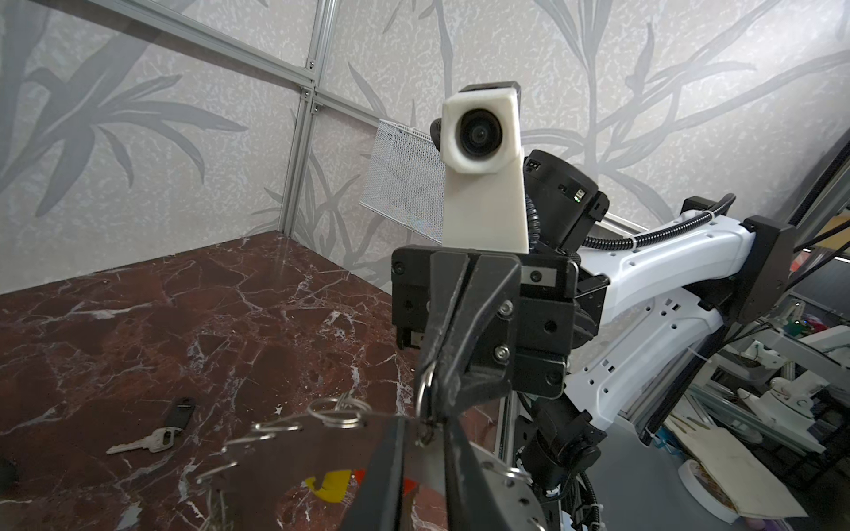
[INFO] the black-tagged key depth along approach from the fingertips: 0.185 m.
